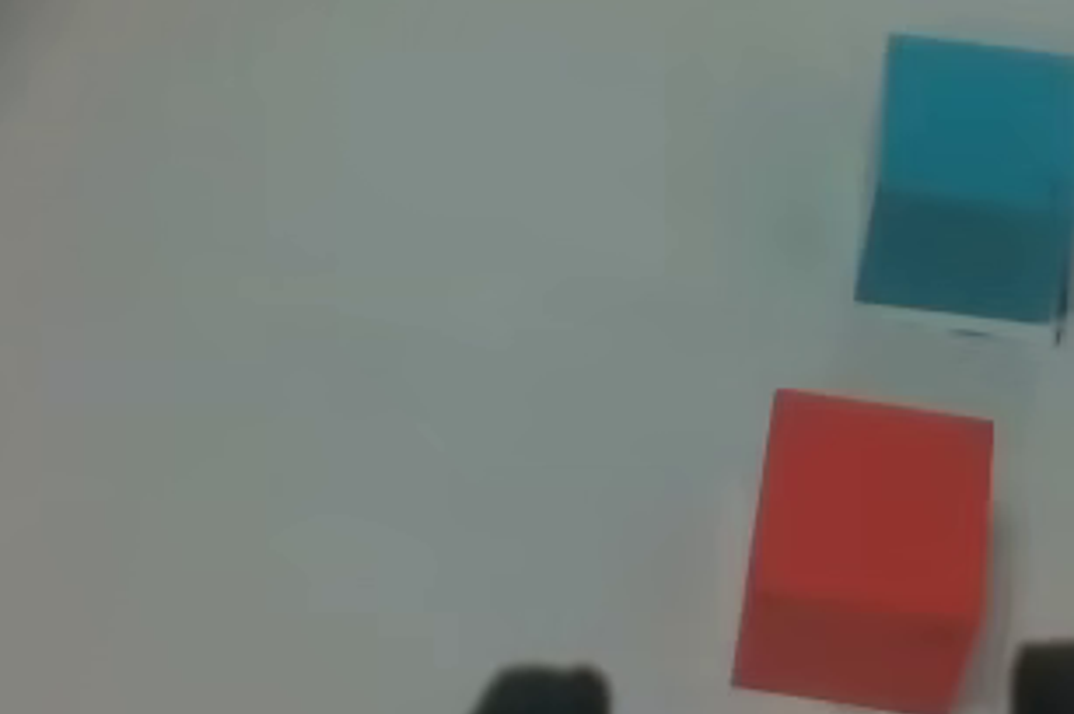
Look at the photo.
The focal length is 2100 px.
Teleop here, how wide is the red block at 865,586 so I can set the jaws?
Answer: About 38 mm
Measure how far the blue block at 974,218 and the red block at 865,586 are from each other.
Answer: About 88 mm
